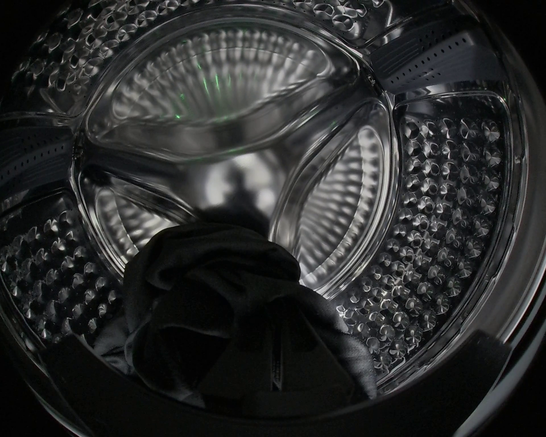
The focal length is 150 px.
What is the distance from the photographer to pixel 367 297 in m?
0.20

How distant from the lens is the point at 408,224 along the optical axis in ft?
0.59

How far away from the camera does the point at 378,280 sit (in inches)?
7.73

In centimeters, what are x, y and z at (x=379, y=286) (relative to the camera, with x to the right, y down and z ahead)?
(17.1, 11.0, 19.0)

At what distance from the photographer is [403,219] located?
191 mm

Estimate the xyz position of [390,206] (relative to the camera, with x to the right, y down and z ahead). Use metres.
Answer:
(0.204, -0.021, 0.211)

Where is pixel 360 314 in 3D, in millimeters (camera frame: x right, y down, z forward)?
(142, 155, 189)

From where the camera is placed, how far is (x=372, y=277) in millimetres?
210

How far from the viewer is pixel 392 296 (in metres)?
0.17

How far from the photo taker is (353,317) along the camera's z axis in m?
0.19

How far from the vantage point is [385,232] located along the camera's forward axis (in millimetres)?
215

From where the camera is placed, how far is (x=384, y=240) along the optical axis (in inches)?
8.49
